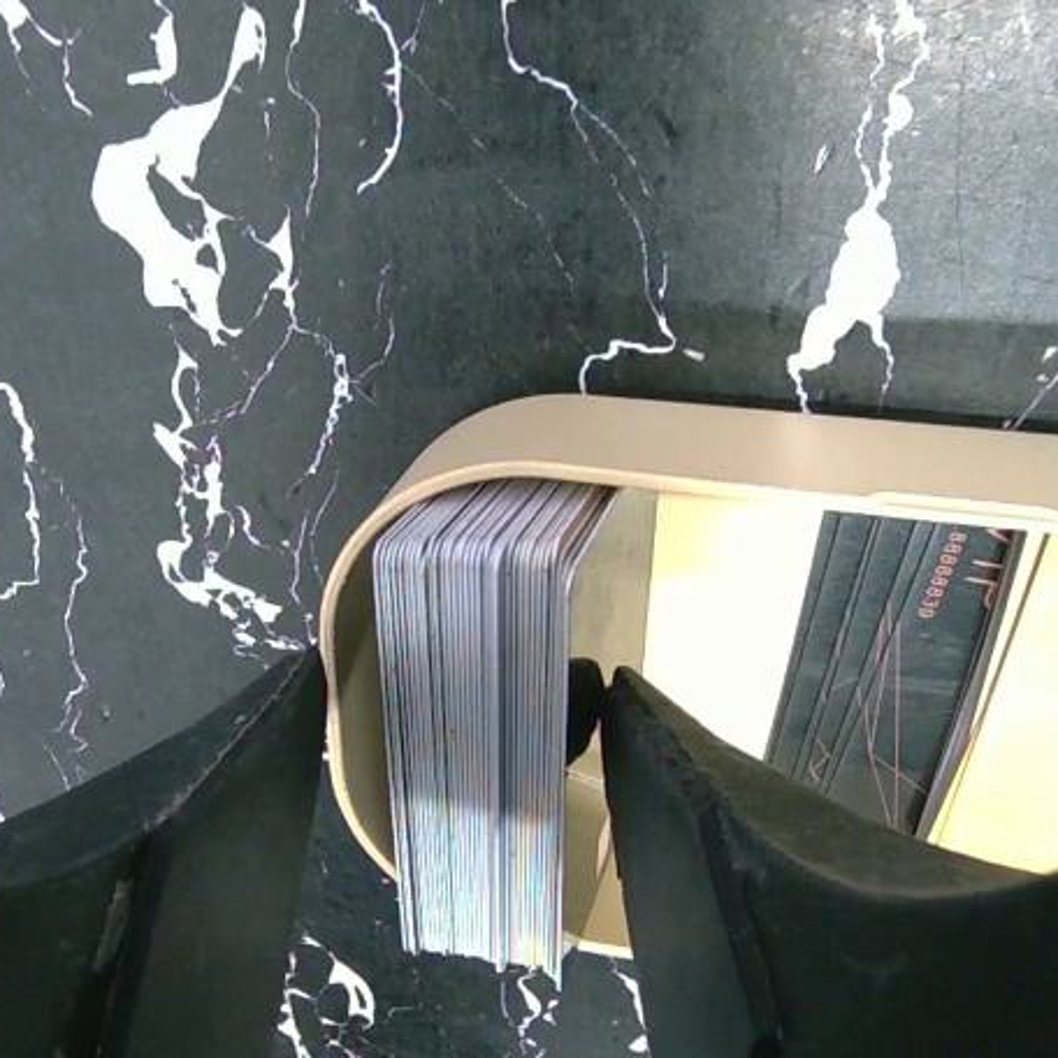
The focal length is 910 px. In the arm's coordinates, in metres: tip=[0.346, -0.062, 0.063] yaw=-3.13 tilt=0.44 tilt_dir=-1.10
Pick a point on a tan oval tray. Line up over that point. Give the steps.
Tan oval tray: pixel (984, 476)
Spot straight below the gripper: (459, 678)
Error right in the image ≈ 0.074 m
Error up in the image ≈ 0.037 m
Image right, in the arm's axes = (cos(yaw), sin(yaw)) = (cos(-3.13), sin(-3.13)) = (-1.000, -0.012)
Image up, in the arm's axes = (-sin(yaw), cos(yaw)) = (0.012, -1.000)
Move = error right * image right + error up * image up = 0.074 * (-1.000, -0.012) + 0.037 * (0.012, -1.000) = (-0.074, -0.038) m
New position = tip + move = (0.346, -0.062) + (-0.074, -0.038) = (0.272, -0.100) m
Distance to move = sqrt((-0.074)^2 + (-0.038)^2) = 0.083 m
Lined up to begin with (within 0.02 m)? 0.083 >= 0.02, so no
